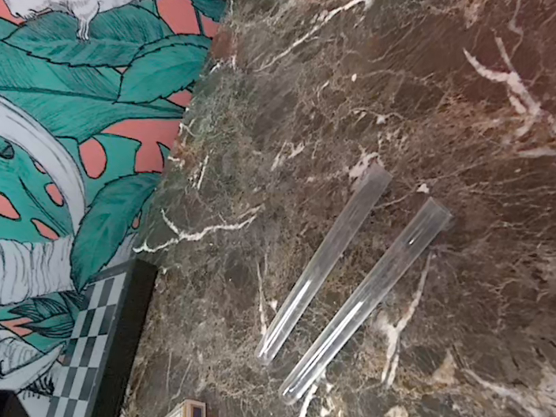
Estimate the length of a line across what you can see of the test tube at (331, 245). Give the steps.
True size ≈ 14.6 cm
Edges: (258, 358), (382, 168)
Apparent size = √((382 - 258)² + (358 - 168)²) = 227 px
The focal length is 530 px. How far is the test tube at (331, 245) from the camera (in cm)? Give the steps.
Depth = focal length × true size / apparent size = 530 × 14.6 / 227 = 34.1 cm
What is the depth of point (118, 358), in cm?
53.2
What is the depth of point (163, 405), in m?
0.465
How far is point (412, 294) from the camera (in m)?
0.288
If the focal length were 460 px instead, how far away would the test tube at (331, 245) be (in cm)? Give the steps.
Depth = focal length × true size / apparent size = 460 × 14.6 / 227 = 29.6 cm
